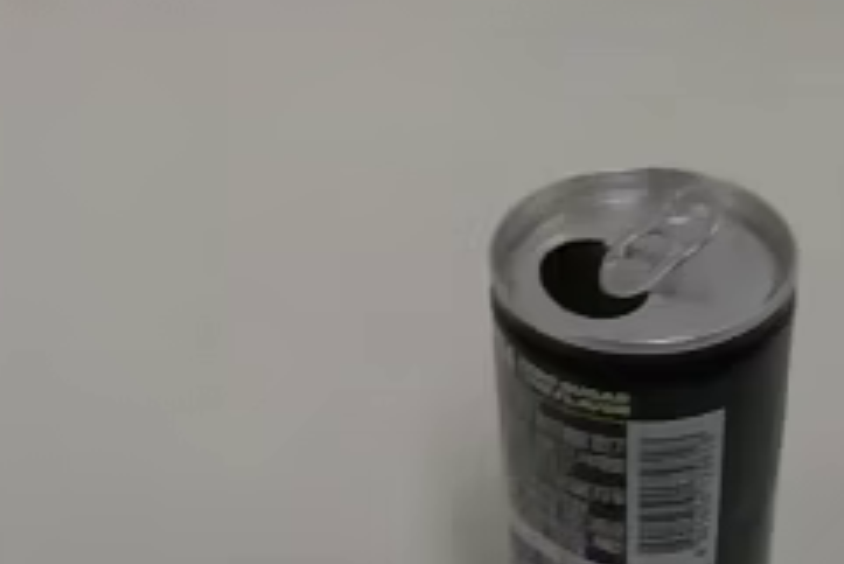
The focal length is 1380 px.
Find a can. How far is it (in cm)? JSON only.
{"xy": [639, 362], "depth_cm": 21.5}
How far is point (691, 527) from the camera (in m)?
0.241
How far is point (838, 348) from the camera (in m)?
0.379
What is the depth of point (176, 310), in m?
0.397
